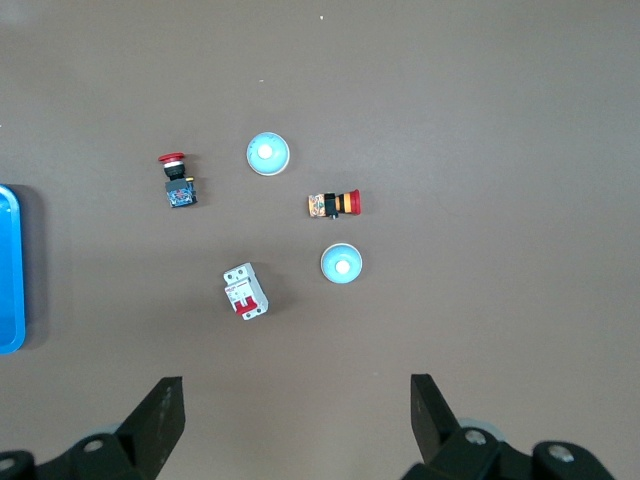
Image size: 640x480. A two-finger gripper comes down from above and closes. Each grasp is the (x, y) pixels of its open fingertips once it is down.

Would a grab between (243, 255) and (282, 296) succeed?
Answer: No

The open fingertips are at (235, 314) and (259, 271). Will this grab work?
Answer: Yes

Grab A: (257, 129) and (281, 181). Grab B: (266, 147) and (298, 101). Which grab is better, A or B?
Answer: A

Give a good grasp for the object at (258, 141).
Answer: [[252, 176], [286, 133]]

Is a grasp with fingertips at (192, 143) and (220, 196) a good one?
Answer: No

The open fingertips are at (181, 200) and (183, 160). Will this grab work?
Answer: No

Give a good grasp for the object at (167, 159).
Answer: [[158, 172], [208, 190]]

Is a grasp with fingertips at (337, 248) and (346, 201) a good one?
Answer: No

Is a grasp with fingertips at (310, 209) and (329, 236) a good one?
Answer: No

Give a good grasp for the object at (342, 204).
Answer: [[331, 186], [336, 223]]

